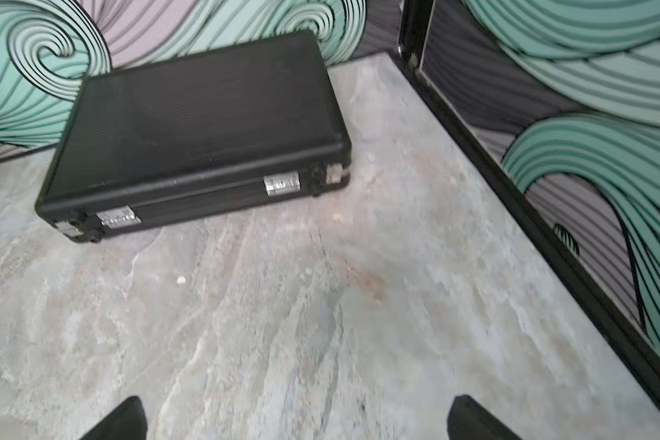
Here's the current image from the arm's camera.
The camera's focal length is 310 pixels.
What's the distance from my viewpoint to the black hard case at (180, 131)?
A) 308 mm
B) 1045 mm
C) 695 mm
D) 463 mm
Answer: A) 308 mm
